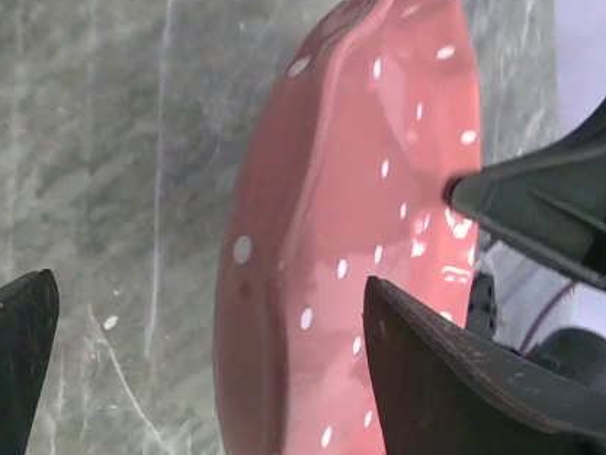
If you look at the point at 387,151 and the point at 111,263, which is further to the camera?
the point at 111,263

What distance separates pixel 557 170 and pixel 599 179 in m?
0.020

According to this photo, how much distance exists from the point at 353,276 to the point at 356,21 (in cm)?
8.4

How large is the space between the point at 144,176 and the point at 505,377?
24.8 centimetres

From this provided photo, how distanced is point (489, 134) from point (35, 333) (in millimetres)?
486

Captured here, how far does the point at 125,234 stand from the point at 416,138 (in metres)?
0.148

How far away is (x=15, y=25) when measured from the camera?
24.8 cm

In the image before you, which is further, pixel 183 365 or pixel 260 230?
pixel 183 365

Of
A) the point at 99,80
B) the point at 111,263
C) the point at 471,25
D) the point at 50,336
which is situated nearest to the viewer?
the point at 50,336

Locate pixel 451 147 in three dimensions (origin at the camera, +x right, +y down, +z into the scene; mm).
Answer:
(63, -34, 277)

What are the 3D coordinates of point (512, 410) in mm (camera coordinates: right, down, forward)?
(24, 21, 76)

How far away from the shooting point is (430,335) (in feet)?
0.346

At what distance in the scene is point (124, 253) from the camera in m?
0.308

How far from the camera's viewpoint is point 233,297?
146 millimetres

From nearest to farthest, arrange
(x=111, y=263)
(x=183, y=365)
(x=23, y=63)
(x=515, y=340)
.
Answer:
(x=23, y=63), (x=111, y=263), (x=183, y=365), (x=515, y=340)

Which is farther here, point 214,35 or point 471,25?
point 471,25

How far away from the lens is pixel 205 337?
35.8 cm

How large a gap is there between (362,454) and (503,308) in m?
0.451

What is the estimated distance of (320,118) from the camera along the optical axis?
5.46 inches

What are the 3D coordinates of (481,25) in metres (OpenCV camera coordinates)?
(0.142, -0.163, 0.518)

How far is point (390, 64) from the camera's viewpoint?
0.708 feet

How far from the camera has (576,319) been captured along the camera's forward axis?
767mm

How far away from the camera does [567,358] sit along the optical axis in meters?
0.451
